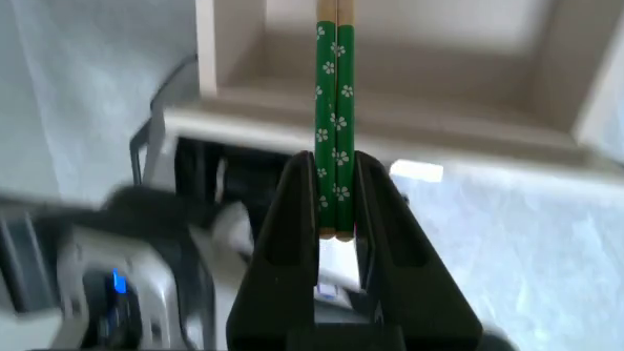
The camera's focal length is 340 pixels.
the spot at pixel column 510, row 63 compared to the spot at pixel column 574, row 205, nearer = spot at pixel column 510, row 63
dist the spot at pixel column 157, row 4 to the spot at pixel column 469, row 57 (centimetres) = 77.9
the spot at pixel column 469, row 57 or the spot at pixel column 42, row 6 nearer camera = spot at pixel column 469, row 57
the spot at pixel column 157, row 4 camera range (centimetres) = 84.5
the spot at pixel column 107, row 40 distance from the spot at pixel column 510, row 63 (centimetres) = 98.6
measured distance the spot at pixel column 75, row 76 to the spot at pixel column 42, row 6 (centimetres) = 19.2
the spot at pixel column 75, row 76 depth (centimetres) = 102.2
camera range to the spot at pixel column 107, row 40 (centimetres) = 93.0
